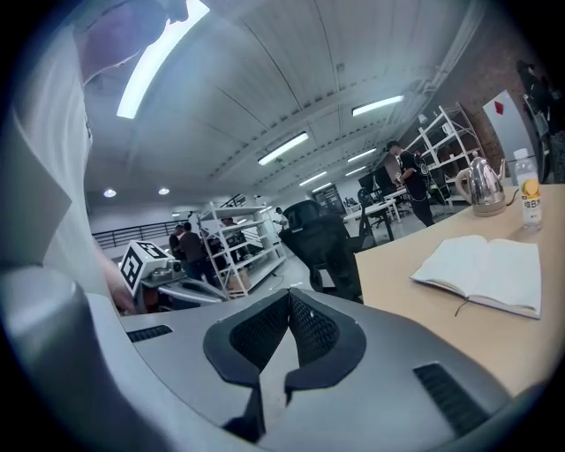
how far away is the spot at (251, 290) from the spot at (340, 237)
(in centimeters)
The distance is about 245.6 cm.

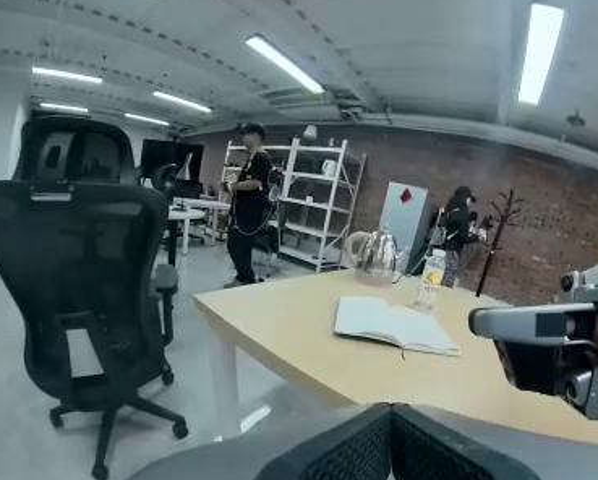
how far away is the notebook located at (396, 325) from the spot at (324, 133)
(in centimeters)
The distance is about 463.6 cm.

